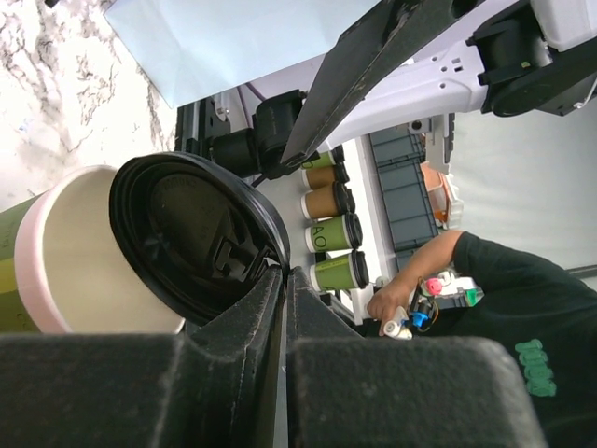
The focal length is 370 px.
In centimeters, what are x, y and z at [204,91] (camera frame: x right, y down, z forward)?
(-11.0, -15.6, 41.4)

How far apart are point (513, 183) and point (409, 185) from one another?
2.448 feet

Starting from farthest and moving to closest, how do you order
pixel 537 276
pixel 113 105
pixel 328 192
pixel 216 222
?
pixel 537 276, pixel 328 192, pixel 113 105, pixel 216 222

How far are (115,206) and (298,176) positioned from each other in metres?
0.77

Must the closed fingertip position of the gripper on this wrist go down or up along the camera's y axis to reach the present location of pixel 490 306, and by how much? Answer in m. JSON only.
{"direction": "down", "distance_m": 0.204}

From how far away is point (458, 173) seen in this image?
8.560 ft

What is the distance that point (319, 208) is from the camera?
34.71 inches

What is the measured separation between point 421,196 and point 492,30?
82.88 inches

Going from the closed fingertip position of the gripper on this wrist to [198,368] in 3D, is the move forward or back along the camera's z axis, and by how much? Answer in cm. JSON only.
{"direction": "back", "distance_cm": 10.6}

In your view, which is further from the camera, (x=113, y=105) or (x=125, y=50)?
(x=125, y=50)

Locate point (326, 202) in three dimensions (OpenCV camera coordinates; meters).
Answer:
(0.059, -0.063, 0.873)

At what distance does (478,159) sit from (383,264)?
41.72 inches

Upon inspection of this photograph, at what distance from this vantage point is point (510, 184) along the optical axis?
2.50m

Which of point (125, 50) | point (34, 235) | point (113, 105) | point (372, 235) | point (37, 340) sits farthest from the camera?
point (372, 235)

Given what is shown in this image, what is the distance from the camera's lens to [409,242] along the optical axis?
2358 mm

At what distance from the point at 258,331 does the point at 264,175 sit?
393 mm

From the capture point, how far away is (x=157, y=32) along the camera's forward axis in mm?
363

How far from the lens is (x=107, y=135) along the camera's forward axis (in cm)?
32.1

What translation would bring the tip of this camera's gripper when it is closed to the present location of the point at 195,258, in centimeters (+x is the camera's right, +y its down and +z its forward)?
(-4.3, -0.5, 2.2)

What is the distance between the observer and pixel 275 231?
14.0 centimetres

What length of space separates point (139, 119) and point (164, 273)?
0.856ft

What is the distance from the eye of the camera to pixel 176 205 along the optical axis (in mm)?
162

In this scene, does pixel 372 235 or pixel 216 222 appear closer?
pixel 216 222

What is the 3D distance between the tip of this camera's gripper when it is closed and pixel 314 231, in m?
0.71

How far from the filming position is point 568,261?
2.31m

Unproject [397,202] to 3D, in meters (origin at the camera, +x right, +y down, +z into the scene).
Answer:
(0.646, -0.176, 2.441)

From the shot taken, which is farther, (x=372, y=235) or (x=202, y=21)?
(x=372, y=235)
